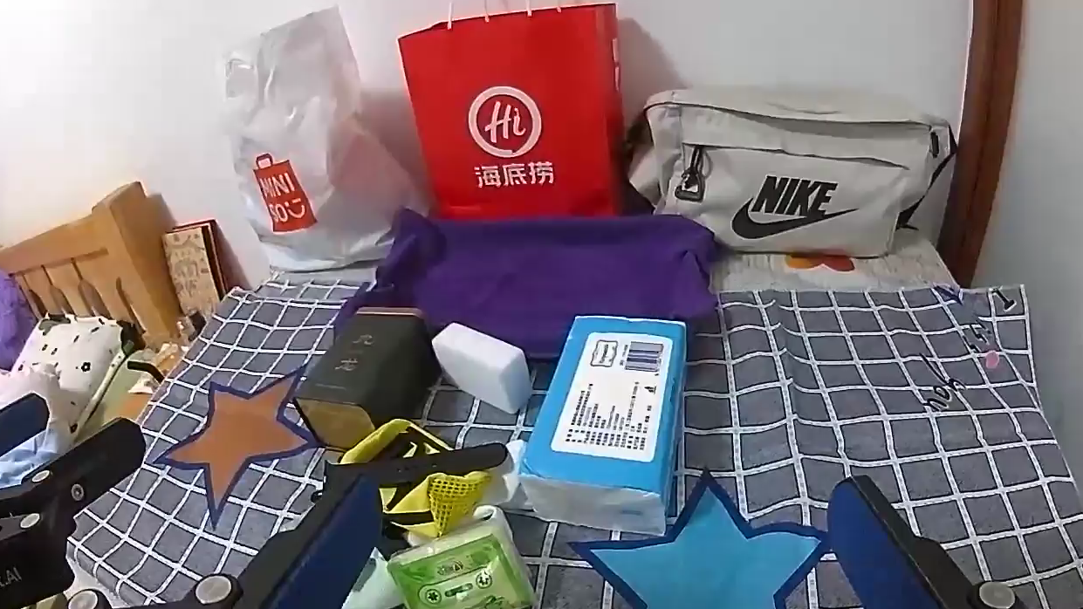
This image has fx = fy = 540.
Should a gripper that must stay clear of the blue star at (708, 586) avoid moving right from the white sponge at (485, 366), as seen by the camera?
yes
Sweeping your eyes across the image from right to left, which do you reach first, the blue star or the white sponge?
the blue star
